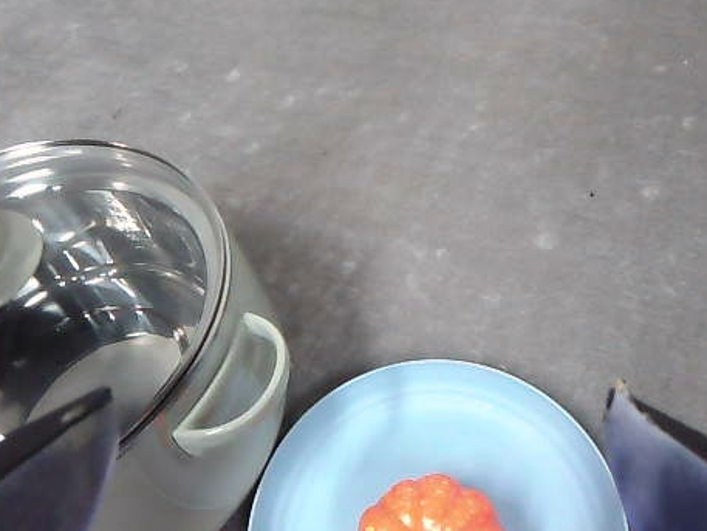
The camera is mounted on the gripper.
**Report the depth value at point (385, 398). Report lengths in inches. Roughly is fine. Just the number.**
17

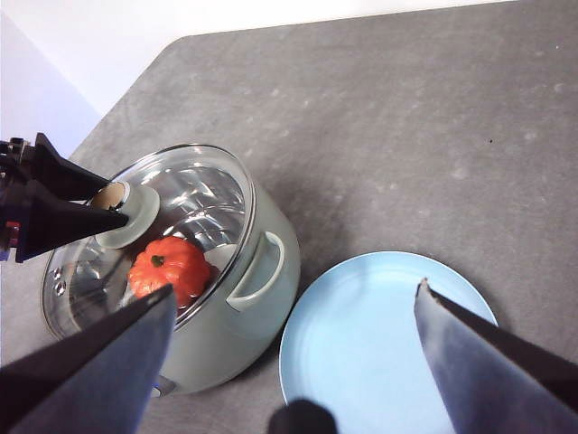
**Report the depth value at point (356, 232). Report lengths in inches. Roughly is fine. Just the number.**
19

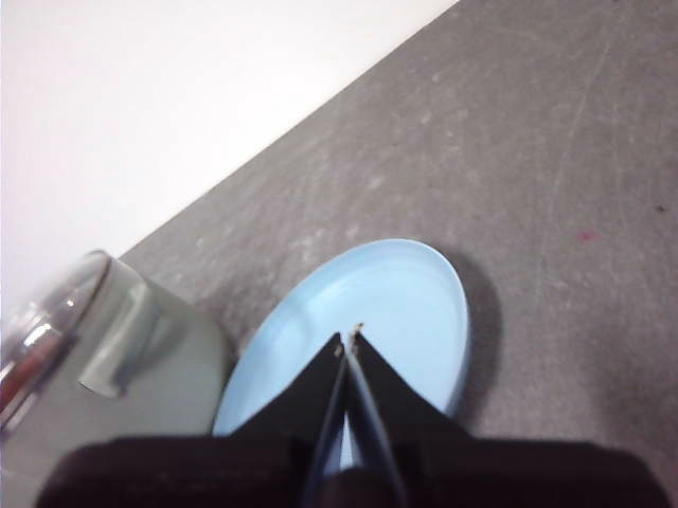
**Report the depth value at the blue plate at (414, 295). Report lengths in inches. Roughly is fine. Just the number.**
12

